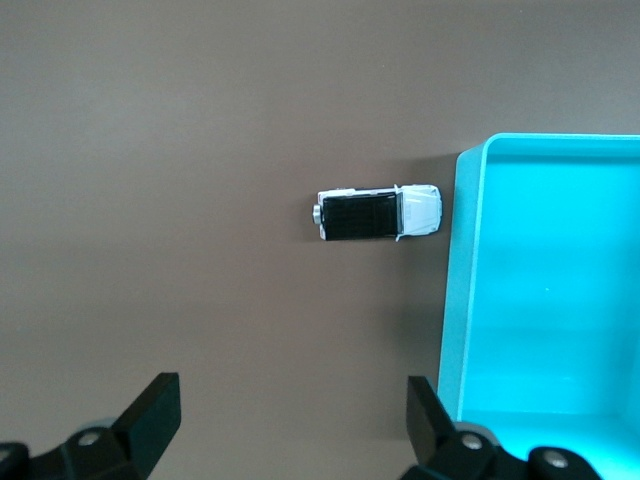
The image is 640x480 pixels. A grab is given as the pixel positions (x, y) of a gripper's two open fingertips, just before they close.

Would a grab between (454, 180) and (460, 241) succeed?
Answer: No

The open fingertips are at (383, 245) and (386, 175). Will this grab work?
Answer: Yes

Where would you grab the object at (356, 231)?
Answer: [[376, 243], [377, 180]]

